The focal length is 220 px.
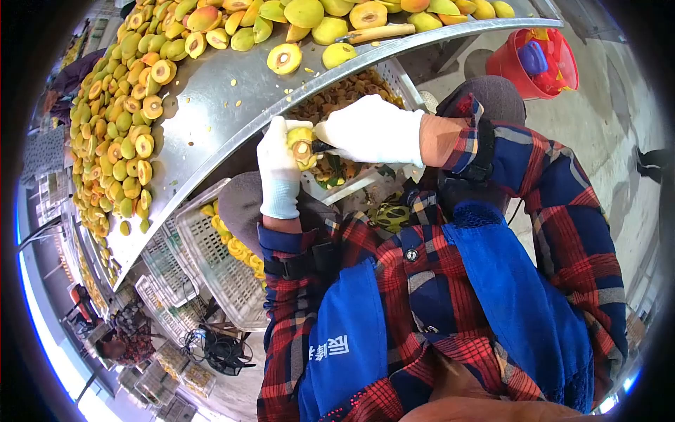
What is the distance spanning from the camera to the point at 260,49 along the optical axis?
30.1 cm

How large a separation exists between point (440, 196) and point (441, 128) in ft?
0.51

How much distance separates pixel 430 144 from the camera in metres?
0.21

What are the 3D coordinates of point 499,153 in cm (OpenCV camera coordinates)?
(15.9, -6.7, 17.7)

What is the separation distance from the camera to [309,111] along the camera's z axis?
1.984ft

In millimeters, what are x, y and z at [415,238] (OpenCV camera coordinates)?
(79, 25, 243)

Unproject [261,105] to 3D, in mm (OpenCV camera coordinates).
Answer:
(-158, -206, 339)

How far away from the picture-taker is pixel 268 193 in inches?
10.71

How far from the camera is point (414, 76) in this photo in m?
0.61

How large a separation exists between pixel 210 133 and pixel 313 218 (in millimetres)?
294

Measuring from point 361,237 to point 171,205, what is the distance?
0.45 meters

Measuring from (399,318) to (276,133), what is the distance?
0.26 metres

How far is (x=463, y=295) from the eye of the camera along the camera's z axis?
0.16 metres

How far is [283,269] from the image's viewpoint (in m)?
0.30

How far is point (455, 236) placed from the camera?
197 mm

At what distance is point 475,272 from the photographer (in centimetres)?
15.6
